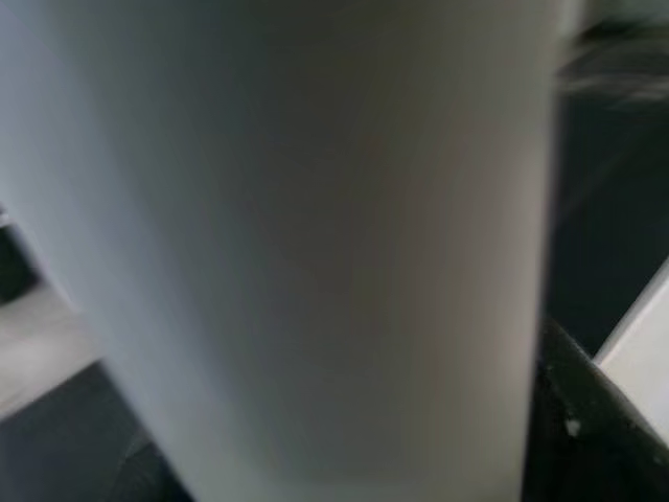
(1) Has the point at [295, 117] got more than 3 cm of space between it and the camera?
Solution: Yes
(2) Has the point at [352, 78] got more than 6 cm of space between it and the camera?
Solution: No
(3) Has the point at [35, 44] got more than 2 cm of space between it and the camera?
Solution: Yes
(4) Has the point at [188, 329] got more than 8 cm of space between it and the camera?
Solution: No
